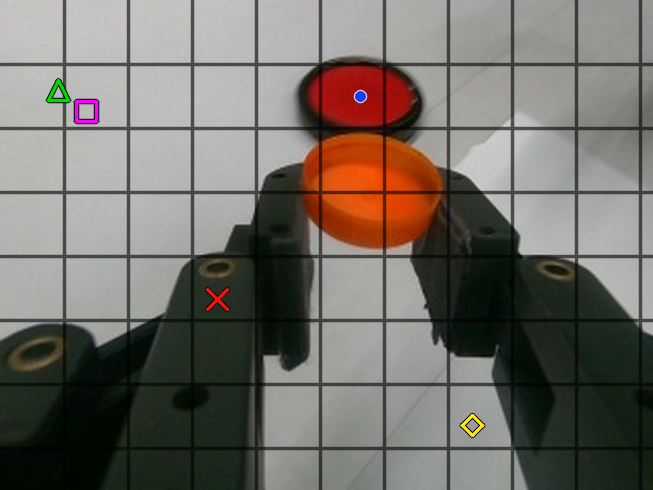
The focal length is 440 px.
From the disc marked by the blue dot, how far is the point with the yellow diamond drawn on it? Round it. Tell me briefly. Best guess: 17 centimetres.
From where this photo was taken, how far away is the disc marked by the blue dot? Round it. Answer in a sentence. That's 24 centimetres.
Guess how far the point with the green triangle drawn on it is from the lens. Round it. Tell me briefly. Depth: 25 centimetres.
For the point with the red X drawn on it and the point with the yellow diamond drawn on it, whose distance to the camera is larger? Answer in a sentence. That would be the point with the yellow diamond drawn on it.
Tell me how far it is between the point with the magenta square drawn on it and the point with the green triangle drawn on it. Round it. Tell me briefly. 3 centimetres
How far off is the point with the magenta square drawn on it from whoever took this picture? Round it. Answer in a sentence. Its depth is about 24 centimetres.
